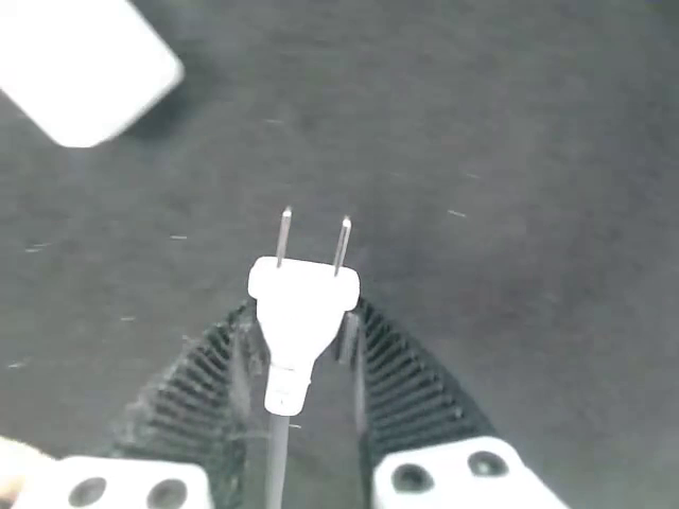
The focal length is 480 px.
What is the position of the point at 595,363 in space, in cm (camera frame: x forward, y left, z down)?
(17.5, -9.5, 4.2)

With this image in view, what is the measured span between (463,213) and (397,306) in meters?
0.038

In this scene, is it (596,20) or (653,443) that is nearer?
(596,20)

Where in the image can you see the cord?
(278, 457)

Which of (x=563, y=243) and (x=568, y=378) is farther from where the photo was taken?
(x=568, y=378)

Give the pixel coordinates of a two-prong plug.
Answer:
(305,290)

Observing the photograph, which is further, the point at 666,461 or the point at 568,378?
the point at 666,461

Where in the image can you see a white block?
(86, 64)

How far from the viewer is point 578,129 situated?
0.139 metres

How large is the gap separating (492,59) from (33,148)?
127 millimetres

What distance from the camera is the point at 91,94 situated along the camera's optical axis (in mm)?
118

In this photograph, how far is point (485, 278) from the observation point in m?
0.158

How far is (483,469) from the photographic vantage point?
0.077 metres

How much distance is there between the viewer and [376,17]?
0.406 feet

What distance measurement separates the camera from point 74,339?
15.8 centimetres

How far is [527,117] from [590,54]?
2.2 cm

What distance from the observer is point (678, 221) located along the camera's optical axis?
15.3 centimetres

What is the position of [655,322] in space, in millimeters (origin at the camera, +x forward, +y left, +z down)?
(169, -113, 26)

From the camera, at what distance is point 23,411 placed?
0.554ft

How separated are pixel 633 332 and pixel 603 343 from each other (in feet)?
0.036
